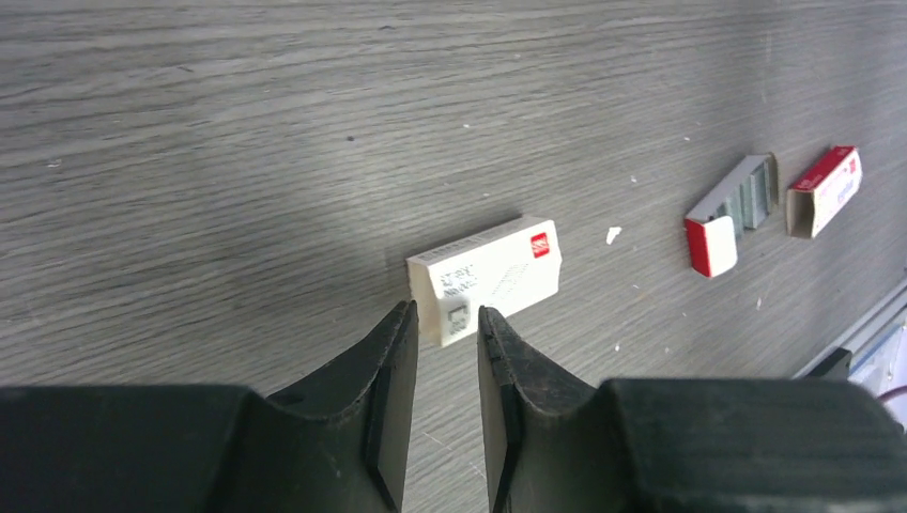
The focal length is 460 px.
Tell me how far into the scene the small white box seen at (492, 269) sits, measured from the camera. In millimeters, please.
The camera is 159 millimeters from the small white box seen at (492, 269).
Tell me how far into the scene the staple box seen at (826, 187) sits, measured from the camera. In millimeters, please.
The camera is 306 millimeters from the staple box seen at (826, 187).
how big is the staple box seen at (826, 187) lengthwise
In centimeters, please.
About 7.2 centimeters, I think.
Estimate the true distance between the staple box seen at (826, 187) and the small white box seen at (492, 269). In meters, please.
Straight line: 0.283 meters.
